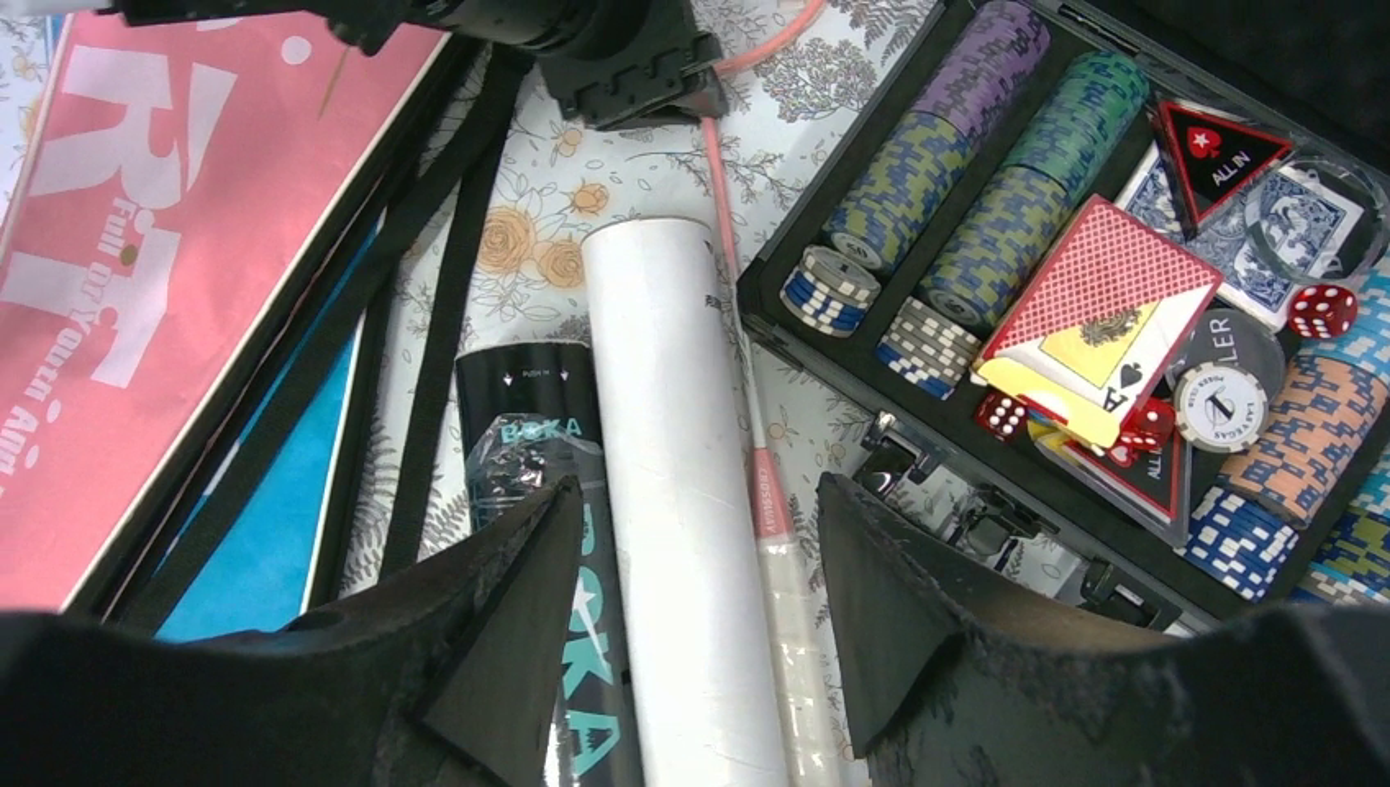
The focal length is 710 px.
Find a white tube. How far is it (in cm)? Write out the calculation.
Position in the image: (672, 443)
Opposite edges: (614, 516), (747, 498)
Apparent span = √((747 - 614)² + (516 - 498)²) = 134 px
Actual span ≈ 6.1 cm
Depth = focal length × actual span / apparent span = 710 × 6.1 / 134 = 32.3 cm
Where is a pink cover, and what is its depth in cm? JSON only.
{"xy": [215, 122], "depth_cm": 36.2}
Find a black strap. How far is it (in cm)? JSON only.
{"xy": [466, 230], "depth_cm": 39.6}
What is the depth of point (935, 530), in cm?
36.5
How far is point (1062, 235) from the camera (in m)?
0.313
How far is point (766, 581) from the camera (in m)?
0.360
